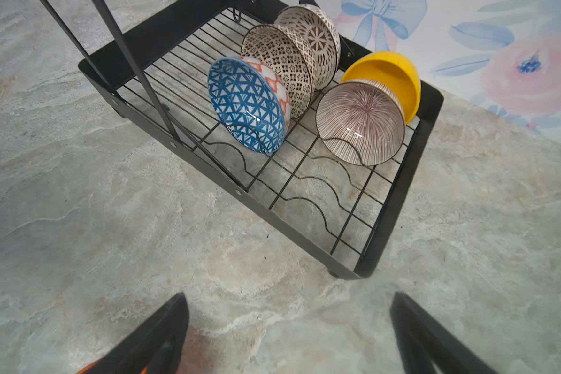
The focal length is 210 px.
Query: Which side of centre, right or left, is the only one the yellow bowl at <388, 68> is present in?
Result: right
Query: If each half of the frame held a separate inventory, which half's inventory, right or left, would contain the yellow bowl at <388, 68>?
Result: right
